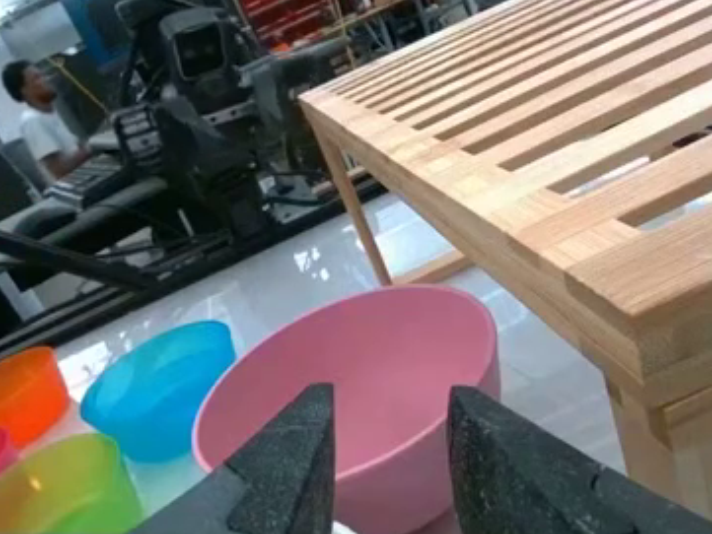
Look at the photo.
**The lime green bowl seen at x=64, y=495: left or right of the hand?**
Left

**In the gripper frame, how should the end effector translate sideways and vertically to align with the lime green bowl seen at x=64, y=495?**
Left: 18.8 centimetres; down: 21.1 centimetres

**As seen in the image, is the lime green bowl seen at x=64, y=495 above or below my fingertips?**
Below

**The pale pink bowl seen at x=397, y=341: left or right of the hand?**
Right

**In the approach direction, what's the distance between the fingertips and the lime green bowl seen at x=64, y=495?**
25.2 centimetres

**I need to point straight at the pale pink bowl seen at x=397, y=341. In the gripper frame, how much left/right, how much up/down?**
Right: 2.6 centimetres; down: 9.7 centimetres

